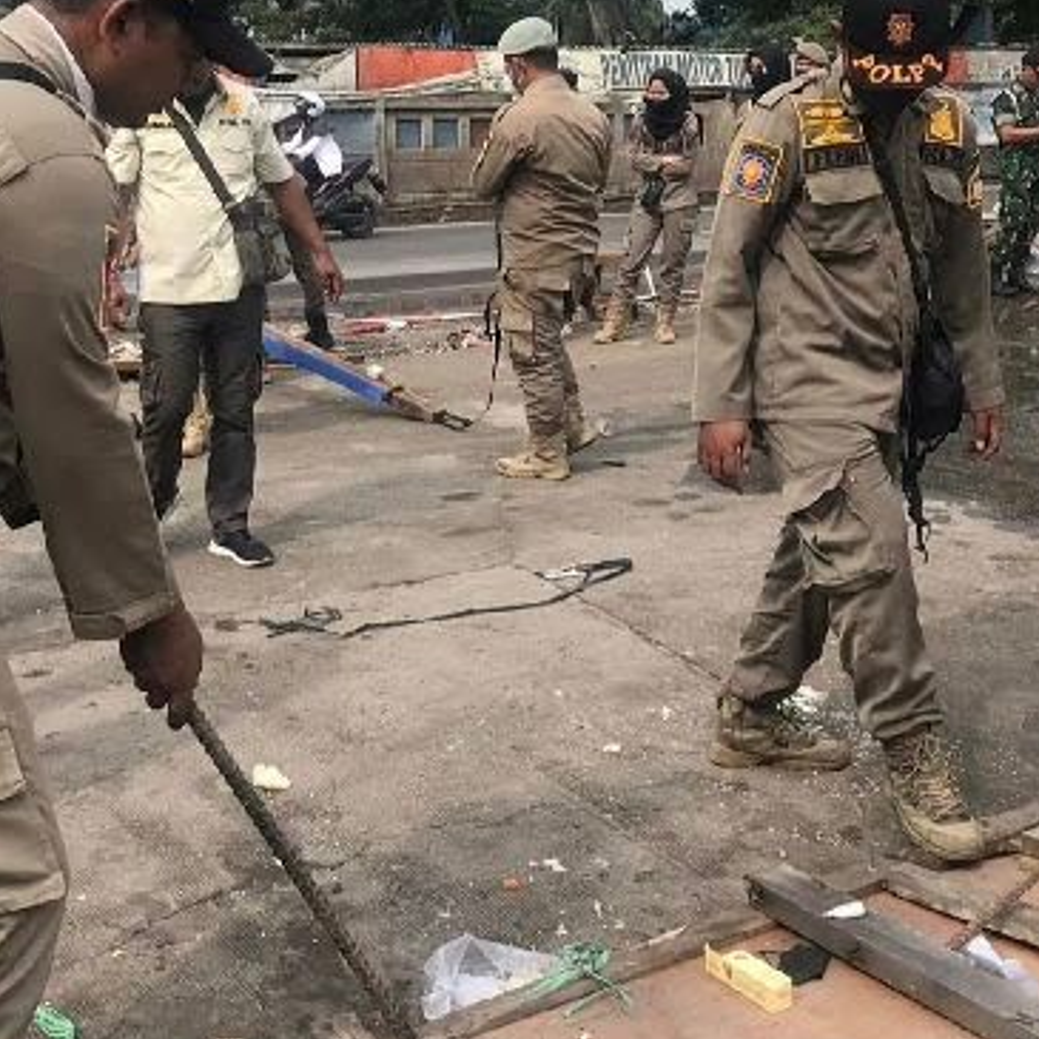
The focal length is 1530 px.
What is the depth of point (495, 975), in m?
2.973
